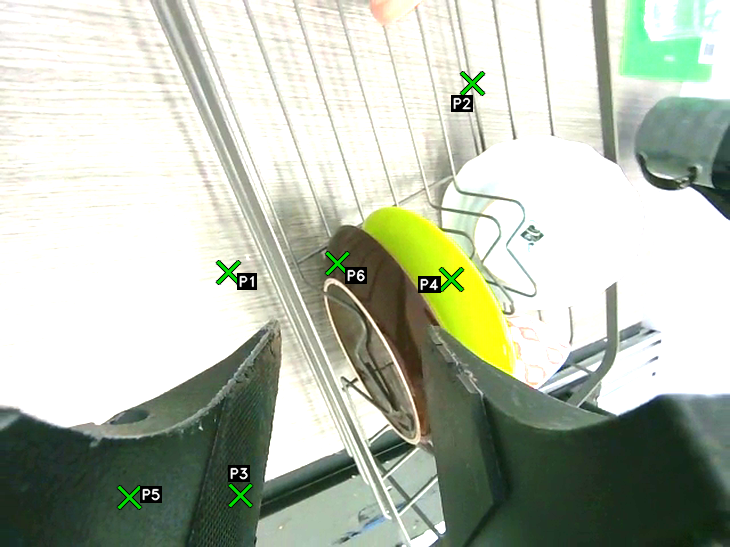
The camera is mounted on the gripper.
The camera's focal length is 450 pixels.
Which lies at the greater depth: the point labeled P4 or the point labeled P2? The point labeled P2
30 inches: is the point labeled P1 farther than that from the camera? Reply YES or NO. NO
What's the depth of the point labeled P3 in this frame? 3.5 inches
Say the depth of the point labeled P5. 2.1 inches
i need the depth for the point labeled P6 10.1 inches
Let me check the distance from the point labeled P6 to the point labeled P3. 6.9 inches
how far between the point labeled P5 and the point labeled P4 7.7 inches
